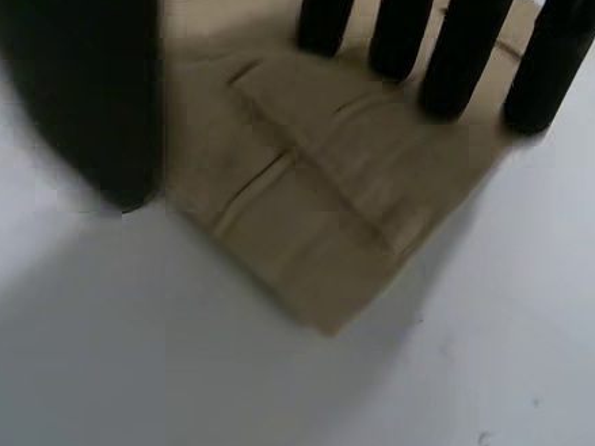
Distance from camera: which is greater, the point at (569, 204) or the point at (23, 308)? point at (569, 204)
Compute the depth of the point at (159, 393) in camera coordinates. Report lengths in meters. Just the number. 0.117
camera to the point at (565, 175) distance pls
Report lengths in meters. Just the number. 0.226
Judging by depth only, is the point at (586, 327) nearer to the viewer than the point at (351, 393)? No
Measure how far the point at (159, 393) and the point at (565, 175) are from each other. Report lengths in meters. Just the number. 0.192
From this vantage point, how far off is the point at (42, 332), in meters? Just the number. 0.116
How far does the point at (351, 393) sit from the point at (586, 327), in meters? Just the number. 0.094
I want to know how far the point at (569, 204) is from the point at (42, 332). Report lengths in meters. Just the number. 0.195
